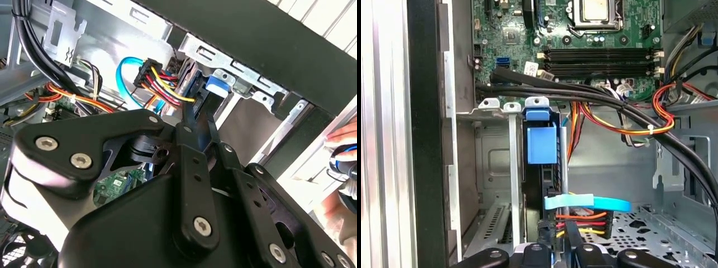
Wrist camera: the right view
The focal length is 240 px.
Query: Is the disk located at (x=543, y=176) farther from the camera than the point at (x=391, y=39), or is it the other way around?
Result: The point at (x=391, y=39), it's more distant.
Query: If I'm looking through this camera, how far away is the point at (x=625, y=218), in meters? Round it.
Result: I'd say 0.31m.
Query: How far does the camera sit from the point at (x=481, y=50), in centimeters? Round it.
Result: Close to 31cm.
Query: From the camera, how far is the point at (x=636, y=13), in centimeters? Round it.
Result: That's 32cm.
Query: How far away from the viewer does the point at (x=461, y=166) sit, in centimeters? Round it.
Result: Somewhere near 26cm.
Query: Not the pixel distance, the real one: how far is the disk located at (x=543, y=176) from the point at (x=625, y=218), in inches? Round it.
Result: Close to 7in.
